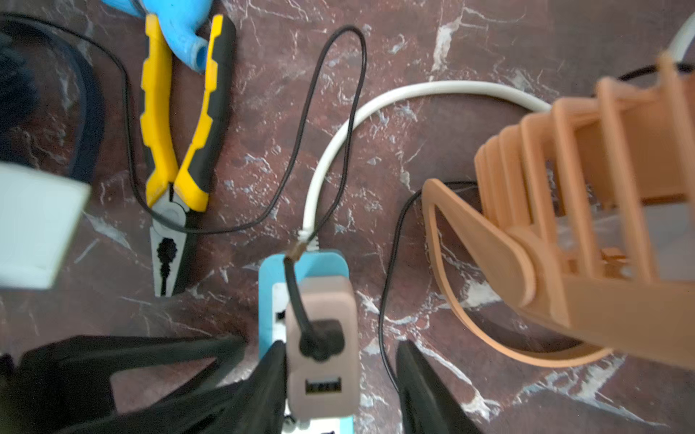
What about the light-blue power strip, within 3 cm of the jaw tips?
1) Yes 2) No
2

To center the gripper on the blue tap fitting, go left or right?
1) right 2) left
2

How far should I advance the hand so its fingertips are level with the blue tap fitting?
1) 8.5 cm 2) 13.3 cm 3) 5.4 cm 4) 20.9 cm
2

